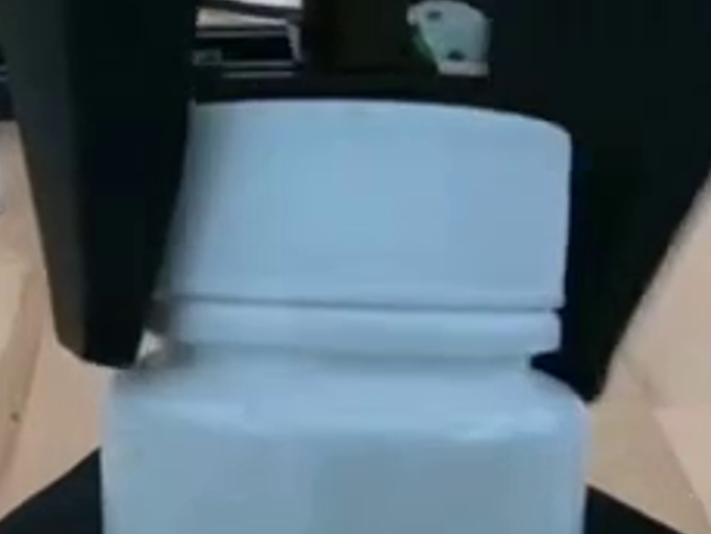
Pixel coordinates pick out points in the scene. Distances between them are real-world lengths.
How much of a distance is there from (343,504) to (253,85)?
16.08 inches

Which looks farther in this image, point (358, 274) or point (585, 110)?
point (585, 110)

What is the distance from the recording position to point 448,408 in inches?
2.80

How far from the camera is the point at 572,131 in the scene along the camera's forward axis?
9.1 cm

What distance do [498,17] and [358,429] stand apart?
0.051m

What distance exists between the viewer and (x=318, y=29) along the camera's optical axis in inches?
18.42

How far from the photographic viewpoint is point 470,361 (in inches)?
2.90

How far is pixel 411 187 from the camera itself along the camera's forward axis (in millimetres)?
72

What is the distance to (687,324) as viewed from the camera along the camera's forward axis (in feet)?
1.163

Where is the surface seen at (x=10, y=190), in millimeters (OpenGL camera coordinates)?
(-144, 32, -401)

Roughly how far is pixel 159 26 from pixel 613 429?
0.851ft

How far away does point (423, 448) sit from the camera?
6.9cm

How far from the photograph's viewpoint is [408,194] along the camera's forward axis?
2.82 inches

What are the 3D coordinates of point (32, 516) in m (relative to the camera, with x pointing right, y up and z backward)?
(-0.028, -0.021, -0.081)

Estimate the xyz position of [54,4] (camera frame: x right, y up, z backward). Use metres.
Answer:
(-0.021, 0.018, -0.067)

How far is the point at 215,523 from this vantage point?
70 millimetres

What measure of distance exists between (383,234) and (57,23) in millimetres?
27

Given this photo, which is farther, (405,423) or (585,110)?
(585,110)

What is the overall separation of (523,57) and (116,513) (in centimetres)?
5.6

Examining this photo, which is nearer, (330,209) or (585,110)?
(330,209)

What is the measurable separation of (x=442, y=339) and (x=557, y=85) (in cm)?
3.2
